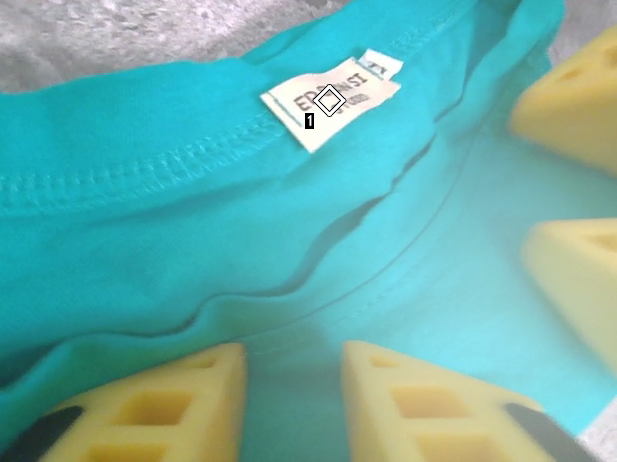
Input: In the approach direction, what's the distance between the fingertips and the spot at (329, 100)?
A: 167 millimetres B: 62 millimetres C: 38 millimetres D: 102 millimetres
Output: C
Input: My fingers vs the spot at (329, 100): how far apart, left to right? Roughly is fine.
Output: Right: 10 millimetres.
